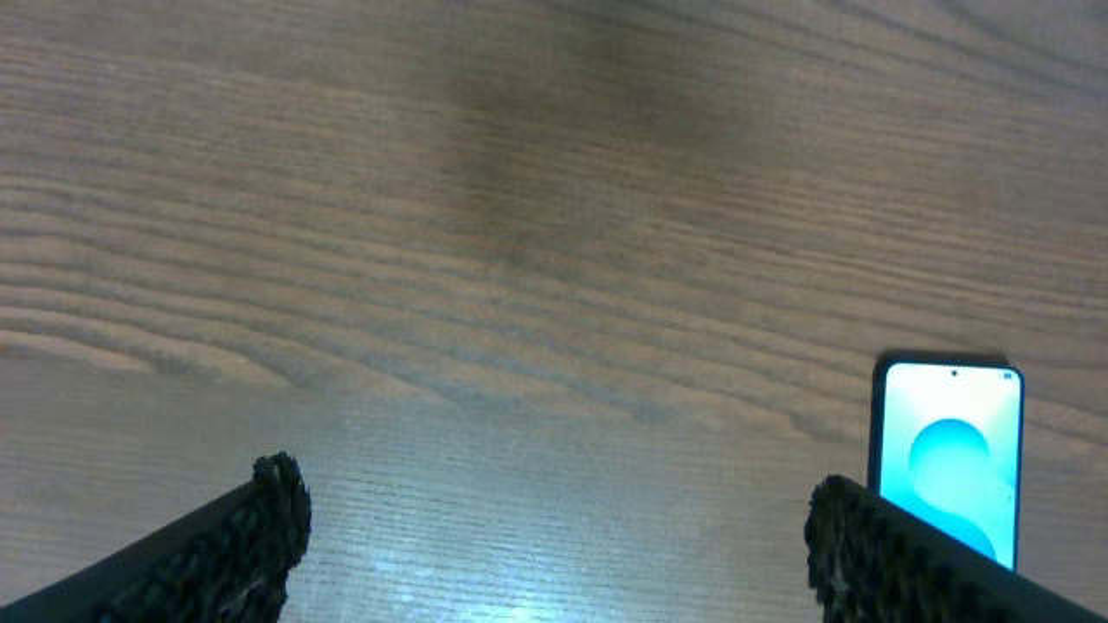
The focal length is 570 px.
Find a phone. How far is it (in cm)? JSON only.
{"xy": [947, 397], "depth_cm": 27.6}
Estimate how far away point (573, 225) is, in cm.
27.2
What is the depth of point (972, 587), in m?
0.064
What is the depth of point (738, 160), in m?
0.280
